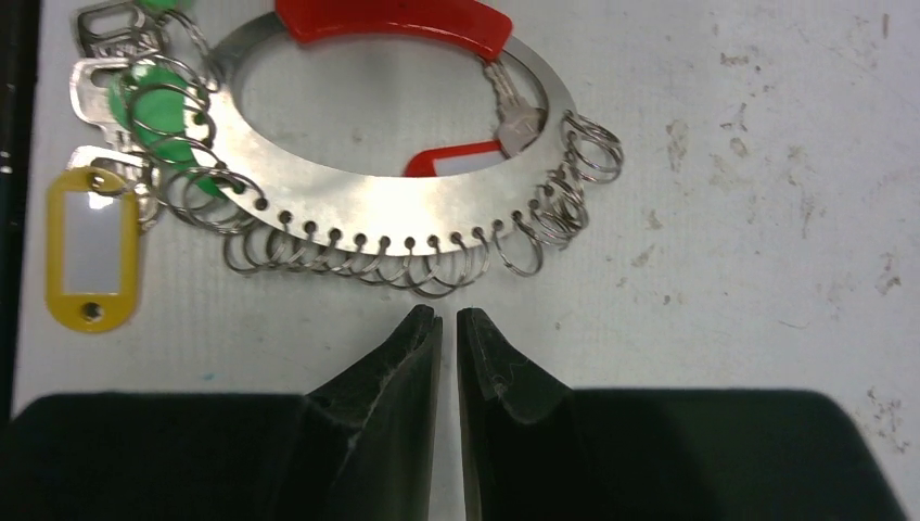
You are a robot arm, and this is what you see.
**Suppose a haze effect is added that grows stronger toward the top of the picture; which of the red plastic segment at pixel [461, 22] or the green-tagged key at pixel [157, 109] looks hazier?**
the red plastic segment

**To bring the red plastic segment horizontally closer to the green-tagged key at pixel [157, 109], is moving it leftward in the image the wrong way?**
no

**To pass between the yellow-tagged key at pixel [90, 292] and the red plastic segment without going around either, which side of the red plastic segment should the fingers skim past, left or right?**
left

